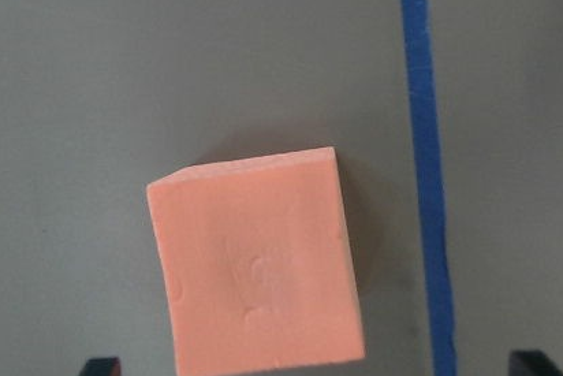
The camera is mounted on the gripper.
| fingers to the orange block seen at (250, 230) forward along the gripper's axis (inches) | 1.3 |
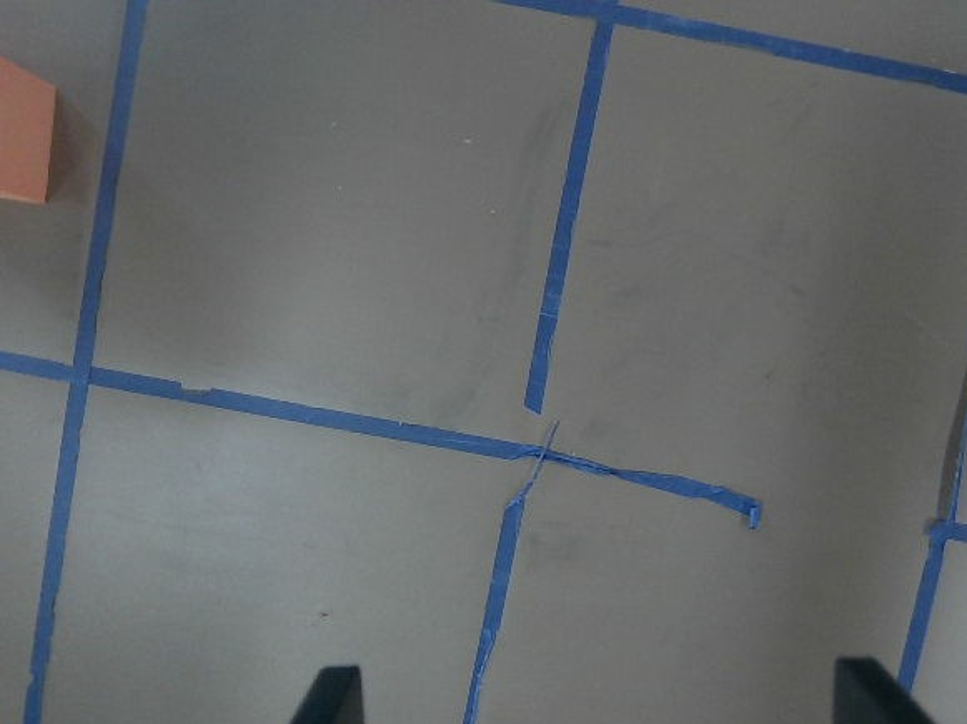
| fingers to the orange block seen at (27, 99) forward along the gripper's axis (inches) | 9.6 |
